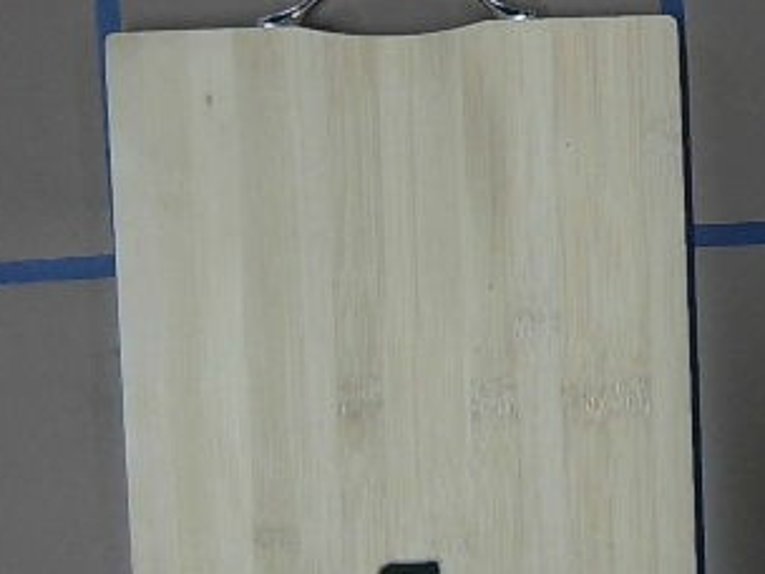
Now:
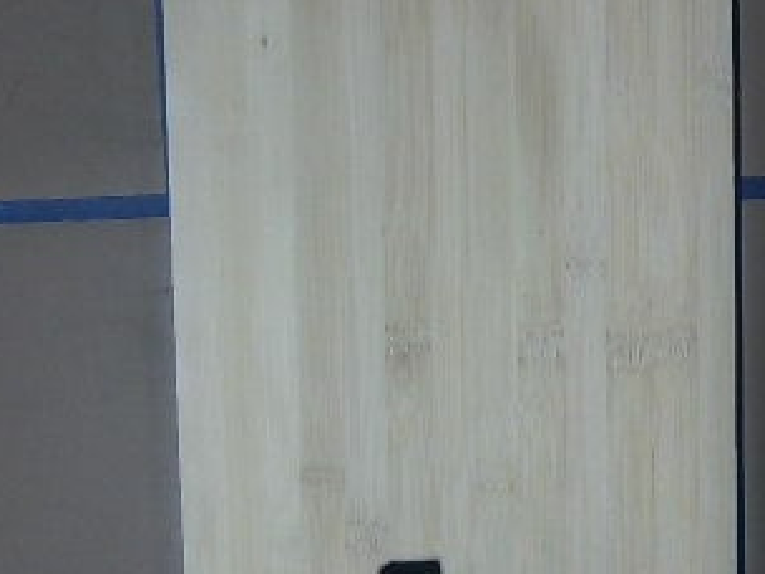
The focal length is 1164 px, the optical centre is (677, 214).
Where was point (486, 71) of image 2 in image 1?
[434, 125]
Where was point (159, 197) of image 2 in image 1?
[106, 258]
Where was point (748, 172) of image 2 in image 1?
[701, 220]
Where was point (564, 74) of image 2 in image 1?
[512, 126]
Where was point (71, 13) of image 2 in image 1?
[15, 75]
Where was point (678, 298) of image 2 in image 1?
[631, 348]
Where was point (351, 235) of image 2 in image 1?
[300, 292]
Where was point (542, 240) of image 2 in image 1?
[493, 293]
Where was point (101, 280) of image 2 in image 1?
[49, 343]
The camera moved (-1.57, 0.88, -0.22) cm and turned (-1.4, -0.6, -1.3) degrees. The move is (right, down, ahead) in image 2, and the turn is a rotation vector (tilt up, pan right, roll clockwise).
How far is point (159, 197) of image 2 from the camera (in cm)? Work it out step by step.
In image 1: (106, 258)
Lens distortion: small
With the camera's turn undone = (106, 258) rotated by (1.4, 0.6, 1.3) degrees = (121, 217)
Parallax in x = 121 - 159 = -38 px
Pixels from centre = 121 - 677 = -556 px
Depth = (focal length · move right - pixels from centre · move ahead) / parallax = (1164 · (-1.57) - (-556) · (-0.22)) / (-38) = (-1827.48 - 122.32) / (-38) = -1949.8 / (-38) = 51.3 cm
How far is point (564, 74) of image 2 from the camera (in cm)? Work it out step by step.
In image 1: (512, 126)
Lens distortion: small
With the camera's turn undone = (512, 126) rotated by (1.4, 0.6, 1.3) degrees = (526, 94)
Parallax in x = 526 - 564 = -38 px
Pixels from centre = 526 - 677 = -151 px
Depth = (focal length · move right - pixels from centre · move ahead) / parallax = (1164 · (-1.57) - (-151) · (-0.22)) / (-38) = (-1827.48 - 33.22) / (-38) = -1860.7 / (-38) = 49.0 cm
